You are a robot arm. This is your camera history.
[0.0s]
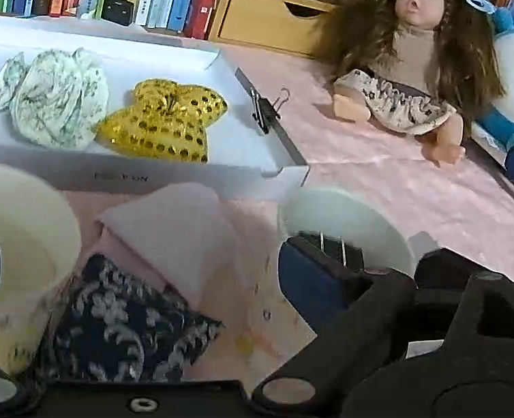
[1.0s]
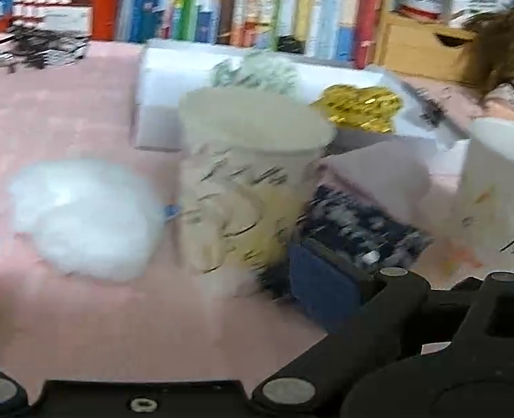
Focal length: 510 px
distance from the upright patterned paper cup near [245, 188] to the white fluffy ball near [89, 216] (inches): 3.0
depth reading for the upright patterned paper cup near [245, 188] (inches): 8.8
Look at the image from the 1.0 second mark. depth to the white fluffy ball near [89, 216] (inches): 9.2
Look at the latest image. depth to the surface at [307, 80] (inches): 23.3
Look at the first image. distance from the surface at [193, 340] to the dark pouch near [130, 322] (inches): 1.3
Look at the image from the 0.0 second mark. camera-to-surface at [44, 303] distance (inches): 6.8
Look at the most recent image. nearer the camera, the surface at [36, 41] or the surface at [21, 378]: surface at [21, 378]
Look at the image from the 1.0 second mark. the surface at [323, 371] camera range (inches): 2.8
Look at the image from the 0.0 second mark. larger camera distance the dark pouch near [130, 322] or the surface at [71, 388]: dark pouch near [130, 322]
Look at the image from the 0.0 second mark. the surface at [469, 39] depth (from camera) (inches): 22.2
